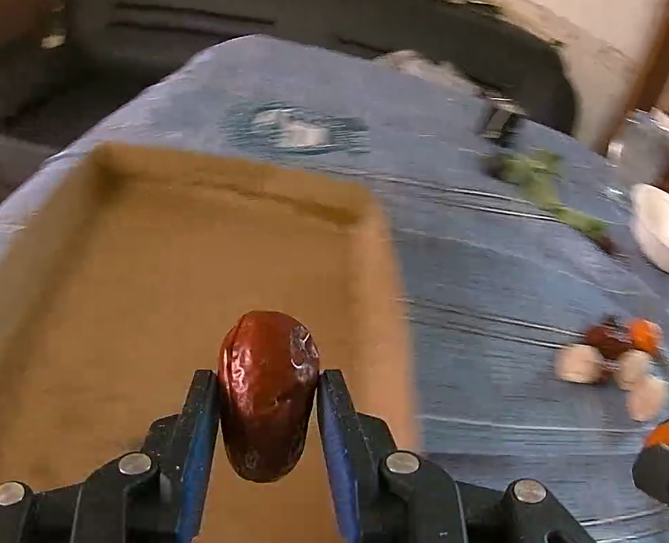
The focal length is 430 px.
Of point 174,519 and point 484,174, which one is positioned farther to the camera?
point 484,174

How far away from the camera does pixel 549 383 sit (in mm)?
260

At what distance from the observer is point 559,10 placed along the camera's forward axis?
1.21 meters

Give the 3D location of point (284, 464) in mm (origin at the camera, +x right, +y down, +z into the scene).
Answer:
(-12, 51, 103)

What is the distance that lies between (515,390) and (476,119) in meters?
0.46

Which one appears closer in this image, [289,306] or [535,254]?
[289,306]

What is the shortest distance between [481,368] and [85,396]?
226 millimetres

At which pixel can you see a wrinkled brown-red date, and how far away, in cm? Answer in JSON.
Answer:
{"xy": [269, 400], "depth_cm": 9.7}

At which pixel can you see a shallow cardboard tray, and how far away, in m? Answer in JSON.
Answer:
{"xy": [50, 318], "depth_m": 0.189}

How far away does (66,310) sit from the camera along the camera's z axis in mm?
195

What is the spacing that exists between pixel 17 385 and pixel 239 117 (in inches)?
13.02

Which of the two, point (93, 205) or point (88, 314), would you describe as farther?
point (93, 205)

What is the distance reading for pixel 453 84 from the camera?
0.95m

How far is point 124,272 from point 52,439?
110 millimetres

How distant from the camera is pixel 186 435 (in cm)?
8.3

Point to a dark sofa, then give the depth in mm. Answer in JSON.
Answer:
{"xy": [270, 7], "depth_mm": 1136}

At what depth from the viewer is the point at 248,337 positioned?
0.349 feet

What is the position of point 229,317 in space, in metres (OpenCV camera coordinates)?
(-0.057, 0.025, 0.226)

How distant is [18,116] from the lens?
92.1 centimetres

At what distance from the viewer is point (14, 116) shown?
90.6 cm
